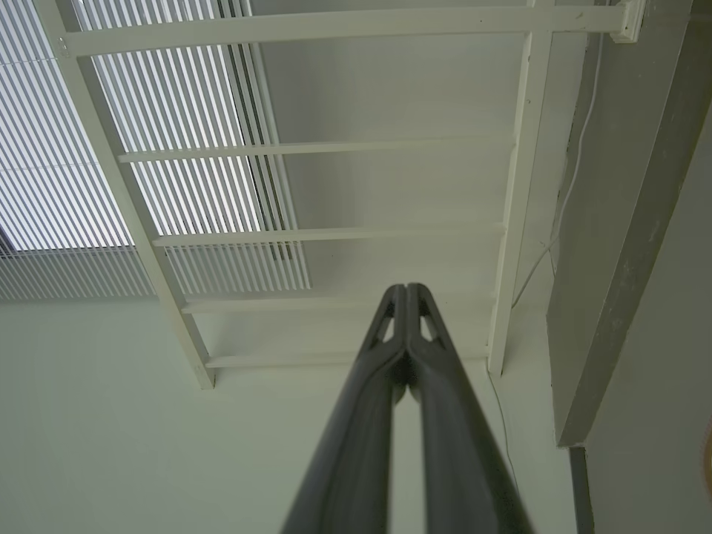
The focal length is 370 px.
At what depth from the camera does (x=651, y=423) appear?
2.180 ft

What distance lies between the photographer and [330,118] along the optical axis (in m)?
0.916

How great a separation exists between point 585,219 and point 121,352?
1412 mm

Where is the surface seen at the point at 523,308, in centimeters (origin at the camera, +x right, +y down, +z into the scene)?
(50.8, 12.6, 105.6)

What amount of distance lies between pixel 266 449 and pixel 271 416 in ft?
0.290

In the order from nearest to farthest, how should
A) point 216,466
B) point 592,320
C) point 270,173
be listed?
point 592,320 → point 270,173 → point 216,466

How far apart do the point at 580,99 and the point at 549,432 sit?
34.70 inches

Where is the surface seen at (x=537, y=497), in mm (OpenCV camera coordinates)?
(495, 632, 941)

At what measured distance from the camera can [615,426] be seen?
2.606ft

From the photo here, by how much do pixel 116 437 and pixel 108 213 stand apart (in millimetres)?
678

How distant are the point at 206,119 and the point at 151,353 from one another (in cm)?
78.1

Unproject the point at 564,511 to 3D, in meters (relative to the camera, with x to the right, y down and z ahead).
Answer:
(0.566, 0.670, 0.927)

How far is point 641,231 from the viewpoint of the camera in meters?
0.616

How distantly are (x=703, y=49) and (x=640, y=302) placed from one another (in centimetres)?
46.6

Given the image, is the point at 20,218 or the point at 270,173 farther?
the point at 20,218

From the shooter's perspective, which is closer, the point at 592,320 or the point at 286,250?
the point at 592,320

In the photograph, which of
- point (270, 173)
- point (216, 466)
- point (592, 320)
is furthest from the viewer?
point (216, 466)

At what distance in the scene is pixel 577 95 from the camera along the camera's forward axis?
81.4 cm

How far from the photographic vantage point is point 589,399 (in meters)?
0.854

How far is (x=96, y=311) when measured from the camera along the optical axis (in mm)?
1307

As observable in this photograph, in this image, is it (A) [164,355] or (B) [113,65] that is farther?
(A) [164,355]

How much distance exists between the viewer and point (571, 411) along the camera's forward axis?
887 mm

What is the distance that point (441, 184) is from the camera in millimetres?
995
